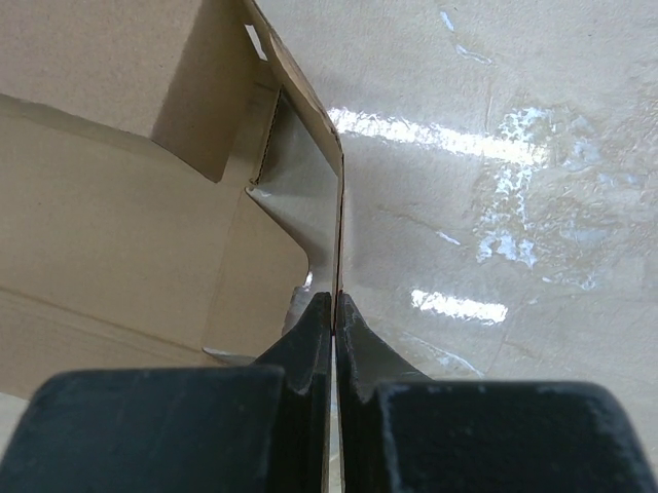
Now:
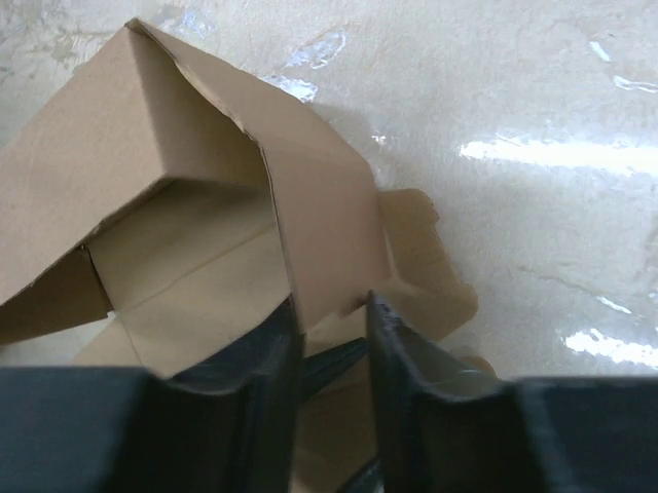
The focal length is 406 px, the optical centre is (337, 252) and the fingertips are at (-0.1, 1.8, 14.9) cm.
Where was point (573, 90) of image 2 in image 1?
[426, 52]
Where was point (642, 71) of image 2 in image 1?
[476, 44]
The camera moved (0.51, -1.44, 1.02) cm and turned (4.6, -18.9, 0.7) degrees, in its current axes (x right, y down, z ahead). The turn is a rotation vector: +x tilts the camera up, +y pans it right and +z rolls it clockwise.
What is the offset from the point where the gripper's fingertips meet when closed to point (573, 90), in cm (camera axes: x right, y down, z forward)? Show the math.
Match in image 1: (426, 52)
Lens distortion: small
Corrected for the turn = (426, 52) rotated by (-4.6, 18.9, -0.7) degrees = (574, 65)
Disparity in y = 65 - 90 = -25 px
Pixels from centre = 65 - 252 = -187 px
Depth = (focal length × move down - pixels from centre × move ahead) / disparity = (406 × (-1.44) - (-187) × 1.02) / (-25) = (-584.64 - (-190.74)) / (-25) = -393.9 / (-25) = 15.8 cm
Right of the camera ≈ 9.3 cm
Down from the camera ≈ -6.4 cm
From the fingertips = (right, down, depth) - fingertips = (9.3, -6.4, 15.8) - (-0.1, 1.8, 14.9) = (9.4, -8.2, 0.9) cm
Is that point where the fingertips would close? no
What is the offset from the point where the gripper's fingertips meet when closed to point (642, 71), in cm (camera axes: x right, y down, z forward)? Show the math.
Match in image 1: (476, 44)
Lens distortion: small
Corrected for the turn = (476, 44) rotated by (-4.6, 18.9, -0.7) degrees = (638, 46)
Disparity in y = 46 - 71 = -25 px
Pixels from centre = 46 - 252 = -206 px
Depth = (focal length × move down - pixels from centre × move ahead) / disparity = (406 × (-1.44) - (-206) × 1.02) / (-25) = (-584.64 - (-210.12)) / (-25) = -374.52 / (-25) = 15.0 cm
Right of the camera ≈ 11.4 cm
Down from the camera ≈ -6.8 cm
From the fingertips = (right, down, depth) - fingertips = (11.4, -6.8, 15.0) - (-0.1, 1.8, 14.9) = (11.5, -8.6, 0.1) cm
Is that point where the fingertips would close? no
